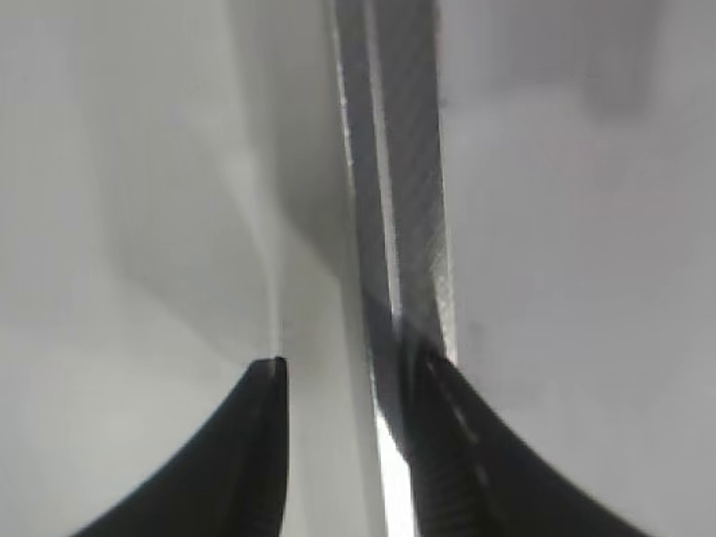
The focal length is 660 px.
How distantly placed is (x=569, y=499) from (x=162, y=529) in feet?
0.15

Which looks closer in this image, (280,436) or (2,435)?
(280,436)

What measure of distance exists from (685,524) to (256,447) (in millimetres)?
148

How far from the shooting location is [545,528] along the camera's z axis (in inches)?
2.81

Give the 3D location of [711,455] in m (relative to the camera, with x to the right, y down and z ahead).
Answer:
(0.090, 0.048, 0.177)

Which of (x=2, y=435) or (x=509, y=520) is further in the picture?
(x=2, y=435)

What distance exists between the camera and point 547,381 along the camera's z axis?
6.37 inches

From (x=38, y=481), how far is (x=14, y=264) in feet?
0.19

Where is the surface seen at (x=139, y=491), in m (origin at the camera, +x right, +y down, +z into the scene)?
(-0.025, 0.026, 0.077)

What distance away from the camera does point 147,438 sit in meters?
0.16

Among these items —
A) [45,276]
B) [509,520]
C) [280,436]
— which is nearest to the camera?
[509,520]

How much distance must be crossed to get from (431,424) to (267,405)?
0.081 ft

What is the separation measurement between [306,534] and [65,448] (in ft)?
0.21

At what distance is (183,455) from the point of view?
8.5 cm

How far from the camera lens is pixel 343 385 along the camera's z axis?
0.16 m

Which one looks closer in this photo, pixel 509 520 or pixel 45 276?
pixel 509 520

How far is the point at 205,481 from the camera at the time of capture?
0.260ft

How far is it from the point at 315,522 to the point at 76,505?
0.06 meters

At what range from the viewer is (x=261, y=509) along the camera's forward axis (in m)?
0.09

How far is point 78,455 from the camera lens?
0.530 feet

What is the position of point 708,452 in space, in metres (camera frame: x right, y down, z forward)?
(0.090, 0.047, 0.177)

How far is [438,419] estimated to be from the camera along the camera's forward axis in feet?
0.32

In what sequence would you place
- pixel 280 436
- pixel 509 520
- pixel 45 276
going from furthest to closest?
pixel 45 276 → pixel 280 436 → pixel 509 520
